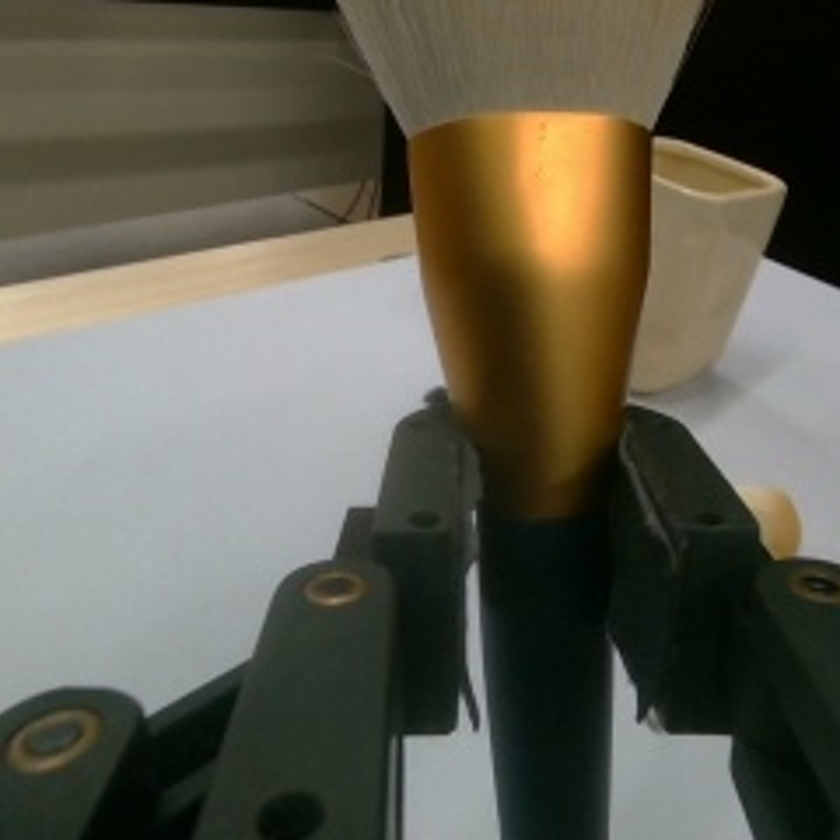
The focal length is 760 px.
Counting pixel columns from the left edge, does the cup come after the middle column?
yes
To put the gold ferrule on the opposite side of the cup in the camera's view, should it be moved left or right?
right
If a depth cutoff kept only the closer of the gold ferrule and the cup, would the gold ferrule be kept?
yes
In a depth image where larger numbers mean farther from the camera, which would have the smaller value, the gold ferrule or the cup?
the gold ferrule
